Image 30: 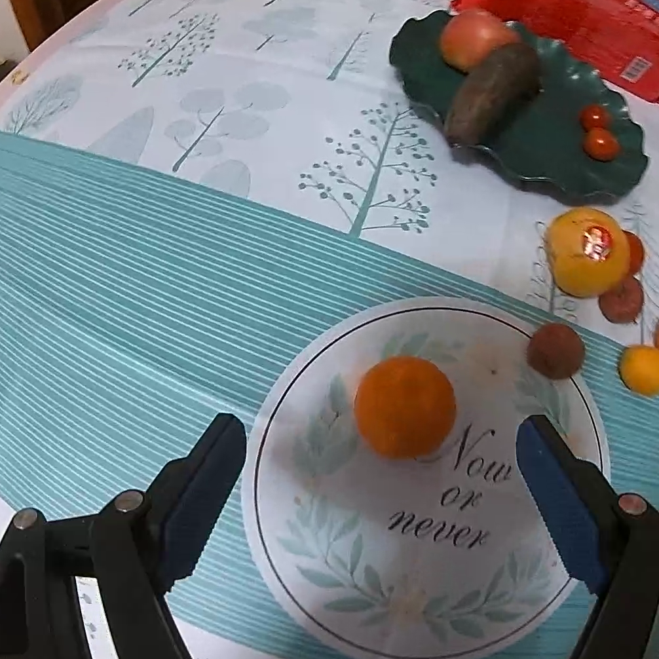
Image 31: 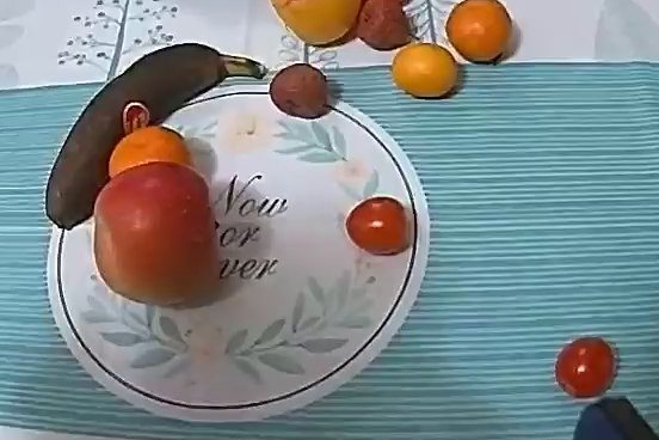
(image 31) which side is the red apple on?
Left.
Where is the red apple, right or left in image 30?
Right.
